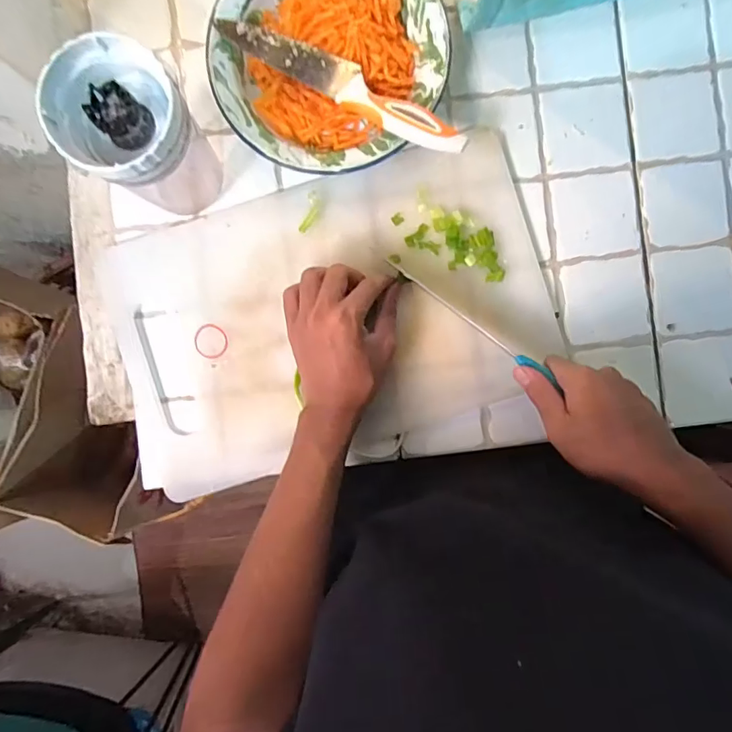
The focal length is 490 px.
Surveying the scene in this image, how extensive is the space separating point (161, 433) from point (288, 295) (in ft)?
0.602

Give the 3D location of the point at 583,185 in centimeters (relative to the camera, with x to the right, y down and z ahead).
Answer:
(20.6, -17.1, 46.6)

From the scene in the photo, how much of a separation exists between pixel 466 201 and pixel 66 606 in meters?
1.609

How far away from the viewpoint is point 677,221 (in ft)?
1.517

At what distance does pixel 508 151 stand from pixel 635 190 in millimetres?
125

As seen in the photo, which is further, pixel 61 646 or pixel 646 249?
pixel 61 646

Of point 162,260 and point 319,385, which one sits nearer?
point 319,385

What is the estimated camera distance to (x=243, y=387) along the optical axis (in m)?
0.469

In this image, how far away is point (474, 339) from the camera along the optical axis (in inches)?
18.33

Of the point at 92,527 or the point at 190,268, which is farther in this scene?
the point at 92,527

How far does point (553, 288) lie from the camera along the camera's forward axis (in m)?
0.465

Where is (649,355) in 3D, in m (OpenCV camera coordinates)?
(0.268, -0.010, 0.465)

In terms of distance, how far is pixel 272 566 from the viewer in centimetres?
34.1

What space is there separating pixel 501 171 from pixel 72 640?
170.8 cm

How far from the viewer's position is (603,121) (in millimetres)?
464

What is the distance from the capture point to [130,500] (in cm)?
73.0

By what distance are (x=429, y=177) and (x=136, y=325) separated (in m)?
0.311

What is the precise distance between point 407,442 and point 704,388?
28.4 cm

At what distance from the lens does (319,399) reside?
0.418m

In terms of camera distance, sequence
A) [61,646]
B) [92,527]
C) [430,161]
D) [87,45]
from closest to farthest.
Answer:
1. [87,45]
2. [430,161]
3. [92,527]
4. [61,646]

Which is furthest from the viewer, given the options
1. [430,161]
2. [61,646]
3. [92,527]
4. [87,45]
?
[61,646]

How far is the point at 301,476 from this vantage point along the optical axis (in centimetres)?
38.4

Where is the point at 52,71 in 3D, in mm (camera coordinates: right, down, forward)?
(-212, -199, 334)
